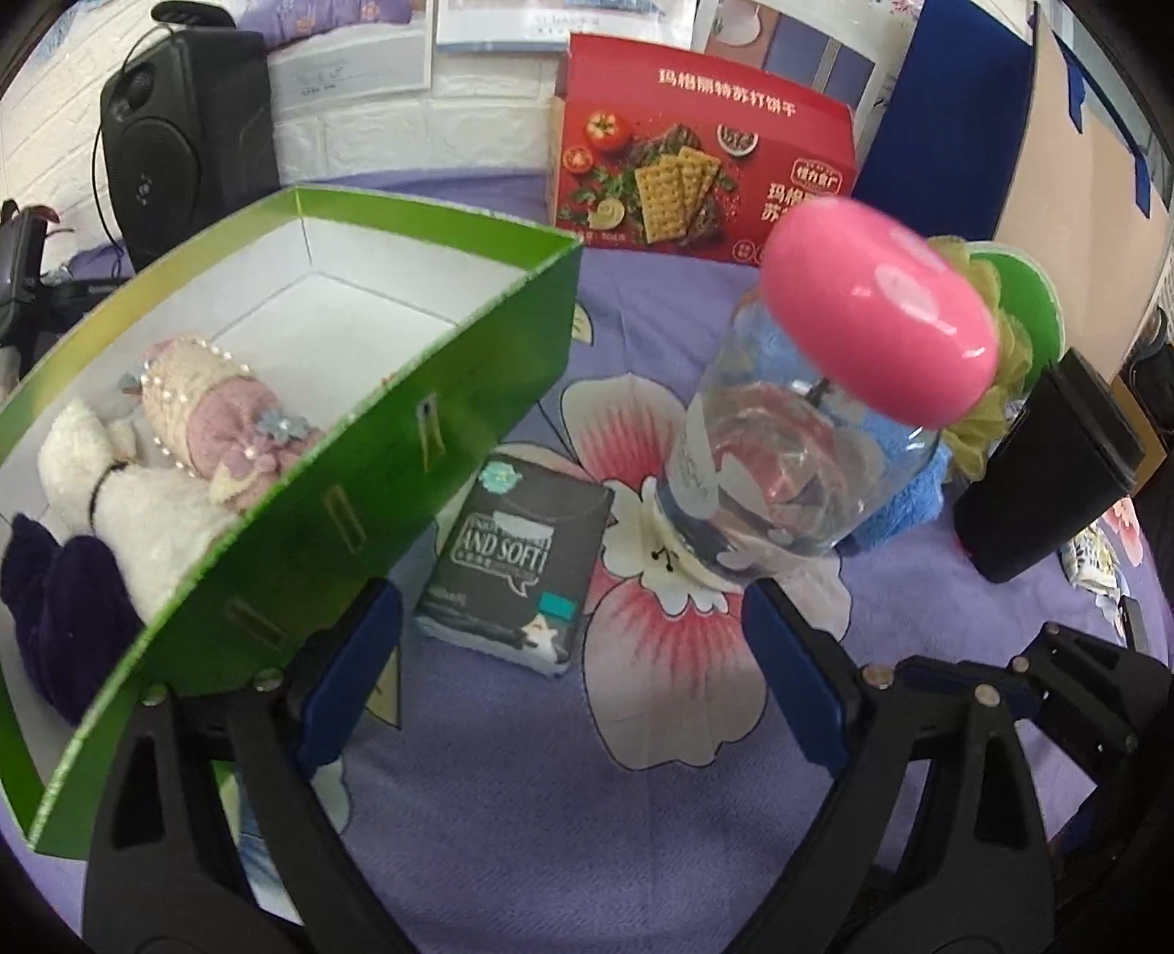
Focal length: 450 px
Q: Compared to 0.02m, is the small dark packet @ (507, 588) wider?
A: yes
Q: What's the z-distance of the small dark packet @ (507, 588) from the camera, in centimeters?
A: I'd estimate 13cm.
